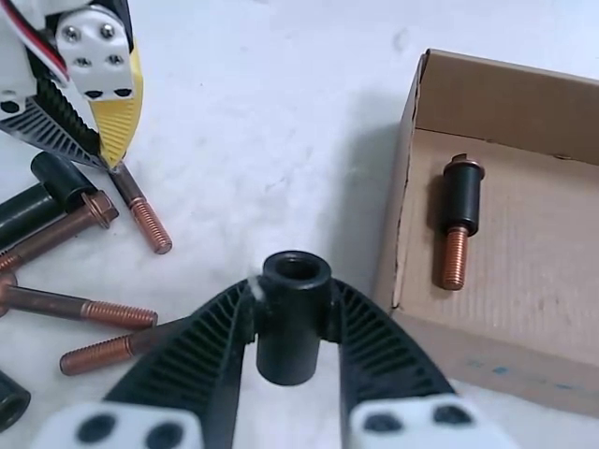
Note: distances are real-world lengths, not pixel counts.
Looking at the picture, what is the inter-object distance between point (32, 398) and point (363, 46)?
0.916 ft

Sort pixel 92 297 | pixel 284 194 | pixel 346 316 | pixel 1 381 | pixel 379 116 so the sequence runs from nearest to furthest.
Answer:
1. pixel 346 316
2. pixel 1 381
3. pixel 92 297
4. pixel 284 194
5. pixel 379 116

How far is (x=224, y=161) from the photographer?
9.34 inches

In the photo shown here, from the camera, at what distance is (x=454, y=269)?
0.641ft

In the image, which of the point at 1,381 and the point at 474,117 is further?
the point at 474,117

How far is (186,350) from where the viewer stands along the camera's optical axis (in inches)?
3.71

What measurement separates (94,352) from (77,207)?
7.5 cm

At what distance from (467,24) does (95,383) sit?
0.33m

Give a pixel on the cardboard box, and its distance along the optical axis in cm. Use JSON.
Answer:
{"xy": [510, 94], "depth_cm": 21.7}

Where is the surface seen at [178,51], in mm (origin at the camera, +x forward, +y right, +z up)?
(289, -88, 118)

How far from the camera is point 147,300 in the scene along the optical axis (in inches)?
7.52

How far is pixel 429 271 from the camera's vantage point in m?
0.20

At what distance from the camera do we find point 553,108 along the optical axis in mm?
218

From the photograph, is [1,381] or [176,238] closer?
[1,381]

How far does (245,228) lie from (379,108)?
0.393 feet

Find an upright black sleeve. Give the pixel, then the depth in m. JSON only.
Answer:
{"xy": [292, 318], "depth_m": 0.118}

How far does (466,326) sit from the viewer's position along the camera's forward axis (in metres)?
0.19

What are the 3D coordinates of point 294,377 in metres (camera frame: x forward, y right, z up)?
(0.130, -0.004, -0.047)

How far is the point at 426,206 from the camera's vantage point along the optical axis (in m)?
0.22
